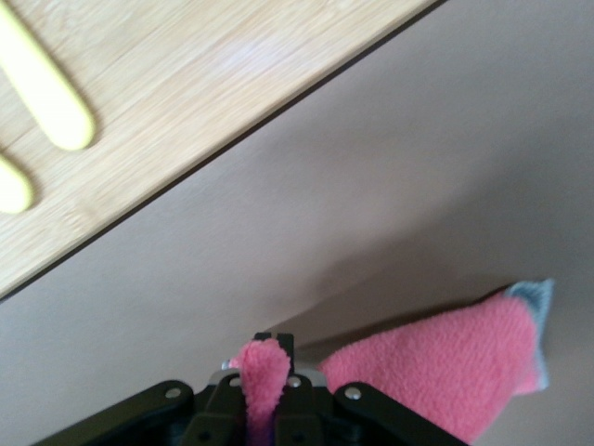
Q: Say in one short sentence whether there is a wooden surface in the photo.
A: Yes, there is a light wooden surface in the upper left.
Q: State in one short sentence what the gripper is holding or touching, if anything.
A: The gripper is holding a fuzzy pink cloth with a light blue edge.
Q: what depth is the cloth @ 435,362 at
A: 160 millimetres, roughly.
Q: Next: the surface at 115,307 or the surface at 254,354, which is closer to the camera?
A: I'd say the surface at 254,354.
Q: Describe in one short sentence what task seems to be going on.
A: The gripper seems to be moving a pink cloth, perhaps to wipe or tidy the surface.
